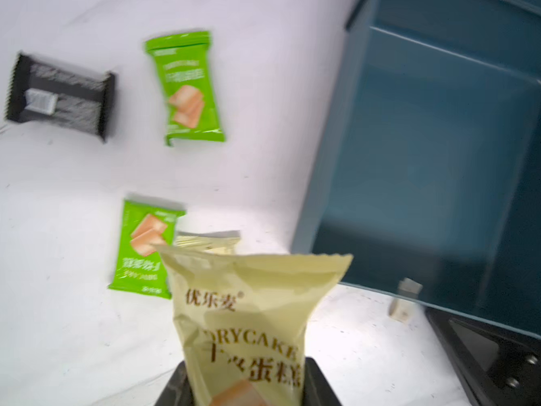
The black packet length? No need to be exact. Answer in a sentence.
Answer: The longest side of the black packet is approximately 3 in.
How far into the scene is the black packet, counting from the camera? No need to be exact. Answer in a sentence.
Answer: The camera is separated from the black packet by 8 in.
